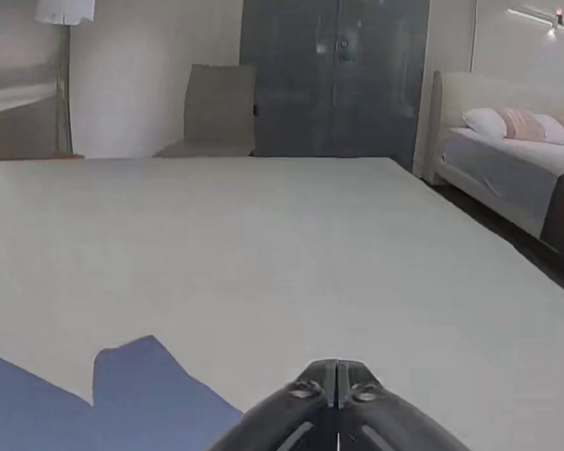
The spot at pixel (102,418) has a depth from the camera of 0.9 feet.
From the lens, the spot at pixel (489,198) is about 6.5 feet away.
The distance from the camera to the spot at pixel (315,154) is 9.4 feet.
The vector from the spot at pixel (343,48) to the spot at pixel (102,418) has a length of 9.1 feet.
